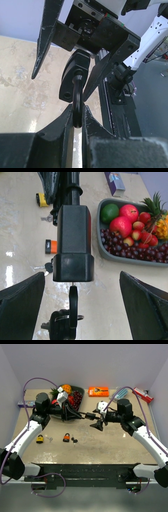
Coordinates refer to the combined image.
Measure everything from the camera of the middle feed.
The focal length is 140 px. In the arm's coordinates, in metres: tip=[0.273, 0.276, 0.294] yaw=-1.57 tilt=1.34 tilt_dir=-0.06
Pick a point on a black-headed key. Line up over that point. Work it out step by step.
Black-headed key: at (73, 308)
Going straight down, the gripper lands at: (59, 305)
Error right in the image ≈ -0.016 m, after correcting for the viewing angle (in raw pixels, the point is right of the landing spot)
Error up in the image ≈ -0.039 m
Image right, in the arm's axes = (cos(yaw), sin(yaw)) = (cos(-1.57), sin(-1.57)) = (0.001, -1.000)
Image up, in the arm's axes = (-sin(yaw), cos(yaw)) = (1.000, 0.001)
Move = error right × image right + error up × image up = -0.016 × (0.001, -1.000) + (-0.039) × (1.000, 0.001) = (-0.039, 0.016) m
Goal = tip + move = (0.273, 0.276) + (-0.039, 0.016) = (0.234, 0.292) m
Distance to move = √((-0.039)² + 0.016²) = 0.042 m
Already lined up (within 0.02 m)? 0.042 ≥ 0.02, so no
